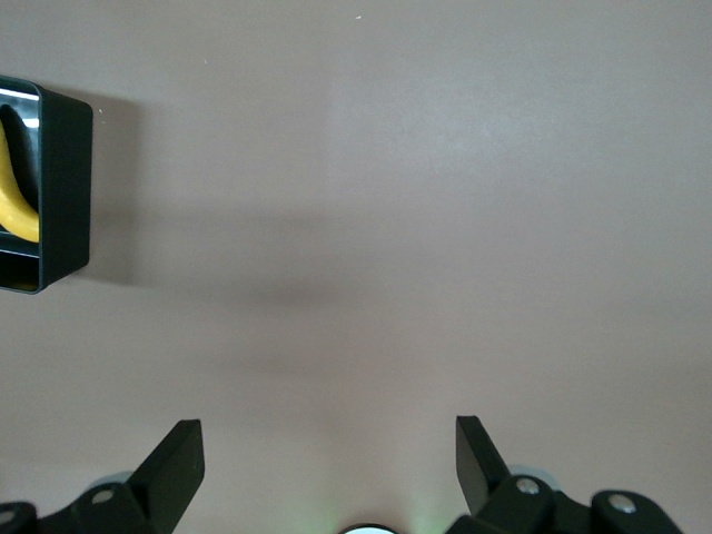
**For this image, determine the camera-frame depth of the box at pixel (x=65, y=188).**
From the viewpoint of this photo, the box at pixel (x=65, y=188) is 52 cm away.

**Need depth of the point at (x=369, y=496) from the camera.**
From the viewpoint of this photo, the point at (x=369, y=496) is 68 cm away.

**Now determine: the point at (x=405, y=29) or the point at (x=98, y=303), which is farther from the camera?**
Of the point at (x=405, y=29) and the point at (x=98, y=303), the one farther from the camera is the point at (x=98, y=303).

